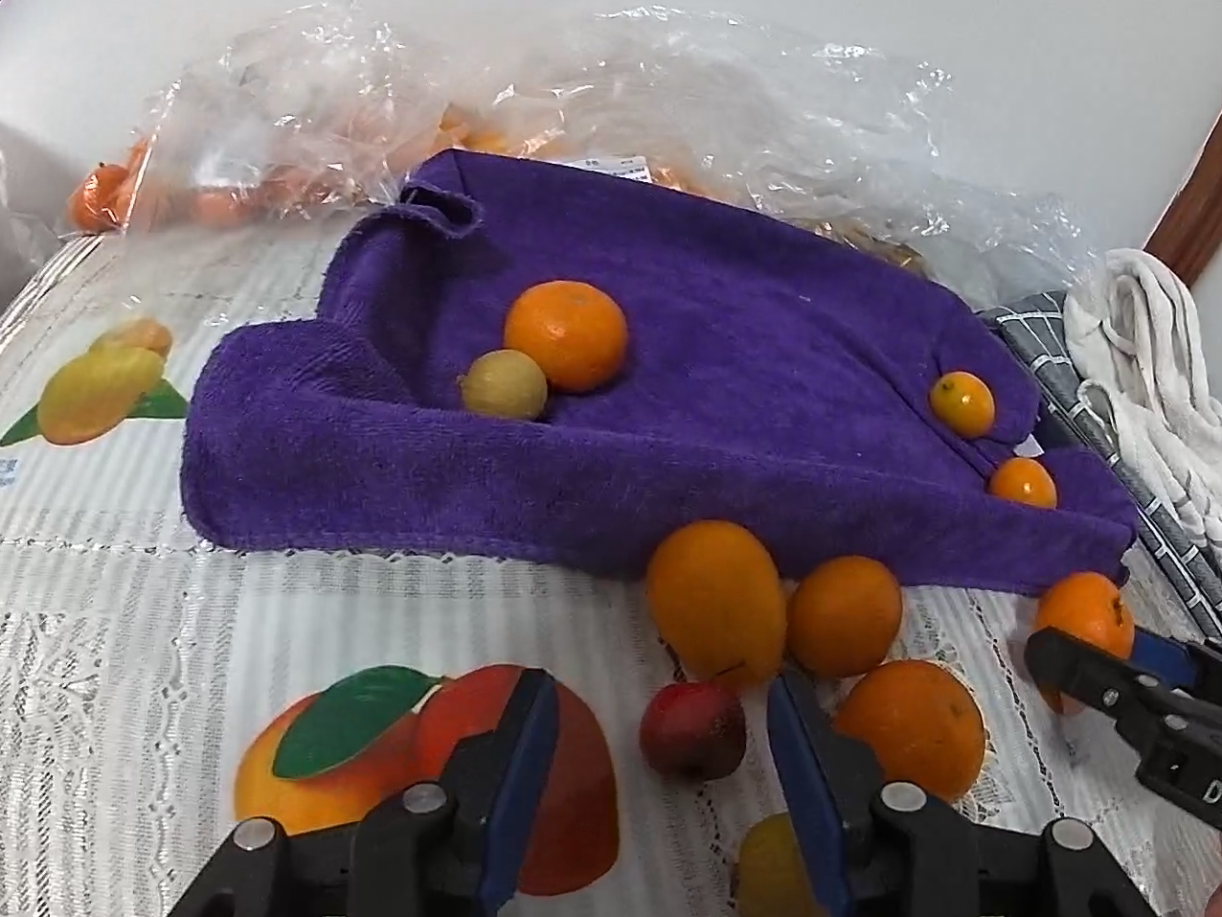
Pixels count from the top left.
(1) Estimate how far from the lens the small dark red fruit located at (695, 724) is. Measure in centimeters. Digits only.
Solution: 11.7
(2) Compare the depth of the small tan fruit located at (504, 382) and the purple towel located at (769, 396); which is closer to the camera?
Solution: small tan fruit
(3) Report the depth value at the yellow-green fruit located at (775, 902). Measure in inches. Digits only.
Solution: 4.0
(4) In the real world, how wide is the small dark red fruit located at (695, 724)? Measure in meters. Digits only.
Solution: 0.023
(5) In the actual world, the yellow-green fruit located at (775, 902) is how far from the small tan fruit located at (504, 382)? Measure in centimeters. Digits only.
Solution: 14.4
